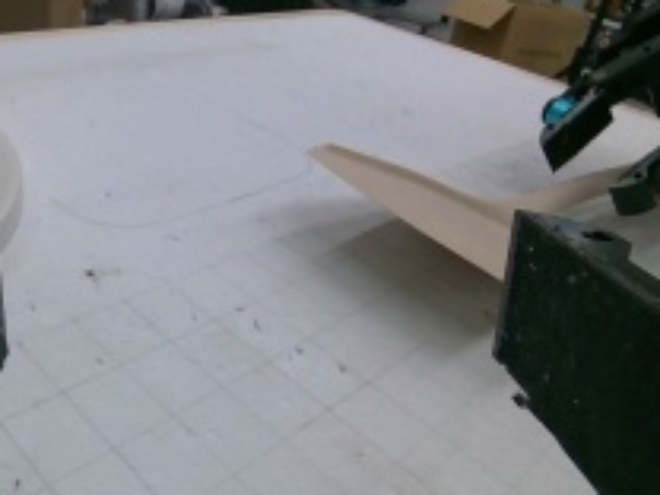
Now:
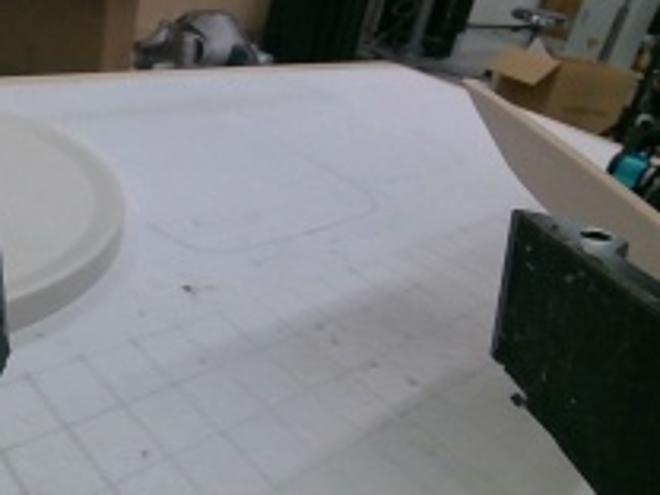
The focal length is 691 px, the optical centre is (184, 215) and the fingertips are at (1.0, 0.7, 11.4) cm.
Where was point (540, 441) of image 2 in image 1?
[484, 430]
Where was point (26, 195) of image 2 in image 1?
out of view
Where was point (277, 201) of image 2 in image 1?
[203, 166]
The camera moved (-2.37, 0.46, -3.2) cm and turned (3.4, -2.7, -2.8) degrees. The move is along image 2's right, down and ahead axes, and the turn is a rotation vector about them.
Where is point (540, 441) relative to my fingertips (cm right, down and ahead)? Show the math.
Match in image 1: (484, 430)
Lens distortion: small
With the camera's turn undone = (484, 430) rotated by (-3.4, 2.7, 2.8) degrees = (518, 497)
Parallax in y = 497 - 441 = 56 px
Pixels from centre = 497 - 215 = 282 px
Depth = (focal length · move down - pixels from centre · move ahead) / parallax = (691 · 0.46 - 282 · (-3.2)) / 56 = (317.86 - (-902.4)) / 56 = 1220.26 / 56 = 21.8 cm
Right of the camera = (x - centre x) · depth / focal length = (540 - 184) · 21.8 / 691 = 11.2 cm
Down from the camera = (y - centre y) · depth / focal length = (441 - 215) · 21.8 / 691 = 7.1 cm
Offset = (right, down, depth) - fingertips = (11.2, 7.1, 21.8) - (1.0, 0.7, 11.4) = (10.2, 6.4, 10.4) cm
Between the fingers? no
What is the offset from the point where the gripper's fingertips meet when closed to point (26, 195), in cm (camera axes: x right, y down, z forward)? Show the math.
Match in image 1: out of view, so can't triangulate
Depth by eye ≈ 29.5 cm
Right of the camera = (x - centre x) · depth / focal length = (26 - 184) · 29.5 / 691 = -6.7 cm
Down from the camera = (y - centre y) · depth / focal length = (195 - 215) · 29.5 / 691 = -0.9 cm
Offset = (right, down, depth) - fingertips = (-6.7, -0.9, 29.5) - (1.0, 0.7, 11.4) = (-7.7, -1.6, 18.1) cm
Between the fingers? no
